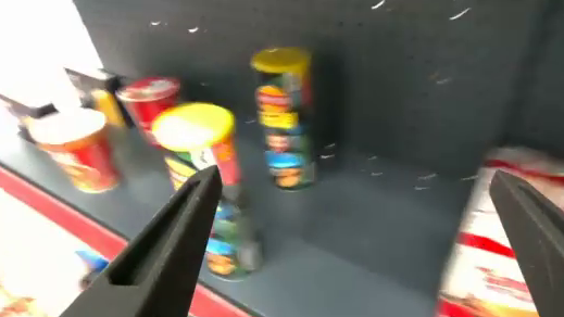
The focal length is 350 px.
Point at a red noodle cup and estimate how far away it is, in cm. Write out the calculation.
Position in the image: (150, 96)
Endpoints: (135, 120), (180, 89)
Size in pixels = √((180 − 135)² + (120 − 89)²) = 55 px
True size ≈ 8.3 cm
Distance from the camera = focal length × true size / size in pixels = 350 × 8.3 / 55 = 52.8 cm
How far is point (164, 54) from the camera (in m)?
0.697
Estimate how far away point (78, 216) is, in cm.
54.1
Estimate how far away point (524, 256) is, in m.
0.102
